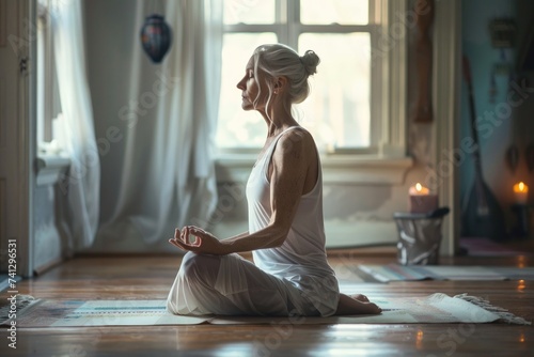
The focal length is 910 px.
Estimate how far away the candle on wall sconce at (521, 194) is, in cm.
674.6
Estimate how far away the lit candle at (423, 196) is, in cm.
516.4
